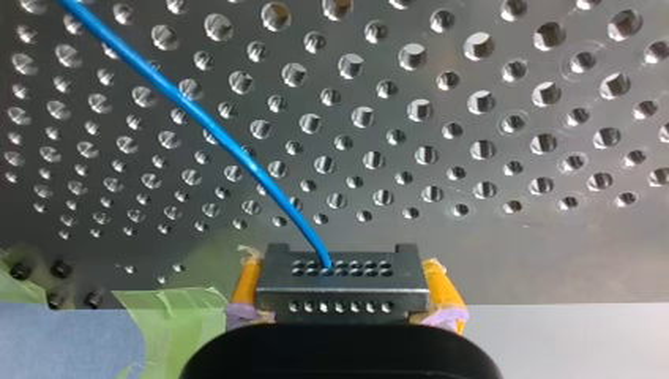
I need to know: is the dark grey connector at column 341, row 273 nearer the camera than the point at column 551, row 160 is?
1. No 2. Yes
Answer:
2
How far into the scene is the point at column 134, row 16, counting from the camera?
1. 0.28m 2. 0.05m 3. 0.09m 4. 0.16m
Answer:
4
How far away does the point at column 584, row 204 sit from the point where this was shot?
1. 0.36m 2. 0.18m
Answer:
2
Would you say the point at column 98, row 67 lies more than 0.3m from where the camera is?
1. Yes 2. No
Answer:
2
